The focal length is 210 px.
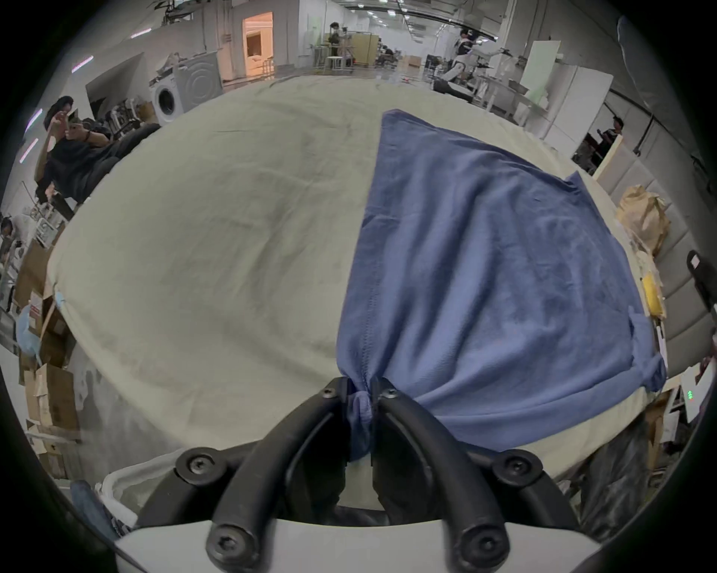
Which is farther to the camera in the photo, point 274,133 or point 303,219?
point 274,133

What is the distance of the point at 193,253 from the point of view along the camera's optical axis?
5.44 inches

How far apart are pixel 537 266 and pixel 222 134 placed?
494mm

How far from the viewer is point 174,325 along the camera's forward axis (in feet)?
0.364

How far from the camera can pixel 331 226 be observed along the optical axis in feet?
0.541

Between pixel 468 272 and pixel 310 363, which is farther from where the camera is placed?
pixel 468 272

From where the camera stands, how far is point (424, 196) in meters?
0.191

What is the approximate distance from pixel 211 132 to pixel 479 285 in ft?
1.588

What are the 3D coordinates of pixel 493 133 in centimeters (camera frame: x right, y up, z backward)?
(35.3, 40.5, -38.7)

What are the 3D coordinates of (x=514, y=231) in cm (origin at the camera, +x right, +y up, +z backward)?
(17.2, 6.2, -18.9)

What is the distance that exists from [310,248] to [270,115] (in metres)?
0.351

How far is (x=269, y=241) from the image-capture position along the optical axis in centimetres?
15.0

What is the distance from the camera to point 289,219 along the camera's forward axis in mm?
161

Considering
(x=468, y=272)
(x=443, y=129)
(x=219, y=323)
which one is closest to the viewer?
(x=219, y=323)

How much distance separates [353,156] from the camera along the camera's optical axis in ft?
0.711

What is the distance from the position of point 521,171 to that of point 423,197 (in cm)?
24.8

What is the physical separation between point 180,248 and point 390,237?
18.1 cm

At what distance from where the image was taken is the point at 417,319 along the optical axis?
0.141m

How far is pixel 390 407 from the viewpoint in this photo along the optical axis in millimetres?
76

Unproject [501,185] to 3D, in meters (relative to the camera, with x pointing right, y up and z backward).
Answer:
(0.194, 0.139, -0.225)

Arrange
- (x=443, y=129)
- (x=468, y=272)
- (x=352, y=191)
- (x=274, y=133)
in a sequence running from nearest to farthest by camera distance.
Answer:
(x=468, y=272)
(x=352, y=191)
(x=274, y=133)
(x=443, y=129)

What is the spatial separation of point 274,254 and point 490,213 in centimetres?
21.7

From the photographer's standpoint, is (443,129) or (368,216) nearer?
(368,216)
